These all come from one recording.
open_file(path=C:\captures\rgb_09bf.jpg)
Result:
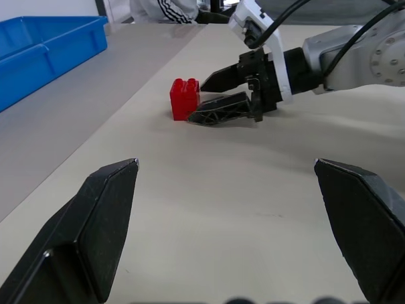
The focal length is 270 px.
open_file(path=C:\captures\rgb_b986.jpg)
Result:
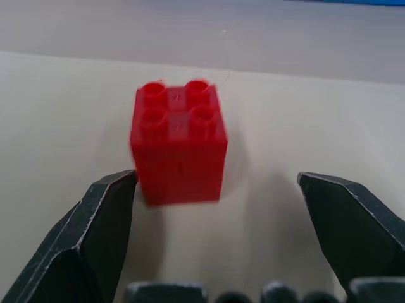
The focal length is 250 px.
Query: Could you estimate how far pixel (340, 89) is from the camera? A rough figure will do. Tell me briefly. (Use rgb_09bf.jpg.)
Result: The camera is separated from pixel (340, 89) by 266 mm.
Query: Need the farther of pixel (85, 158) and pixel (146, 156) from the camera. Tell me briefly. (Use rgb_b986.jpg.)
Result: Comparing pixel (146, 156) and pixel (85, 158), the more distant object is pixel (85, 158).
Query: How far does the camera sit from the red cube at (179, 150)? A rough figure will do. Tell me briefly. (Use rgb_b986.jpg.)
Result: The red cube at (179, 150) lies at roughly 86 mm from the camera.
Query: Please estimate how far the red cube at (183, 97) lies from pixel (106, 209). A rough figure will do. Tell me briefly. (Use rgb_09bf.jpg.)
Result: The segment joining the red cube at (183, 97) and pixel (106, 209) has a length of 244 mm.
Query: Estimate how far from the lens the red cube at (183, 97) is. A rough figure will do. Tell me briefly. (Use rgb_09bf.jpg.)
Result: The camera is separated from the red cube at (183, 97) by 303 mm.
